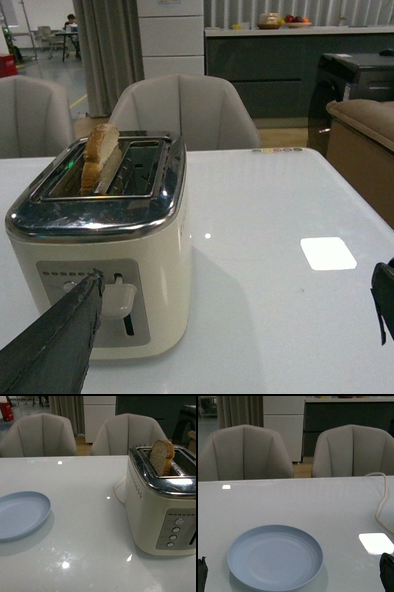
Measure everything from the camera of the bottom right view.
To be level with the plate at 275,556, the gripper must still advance 27.9 cm.
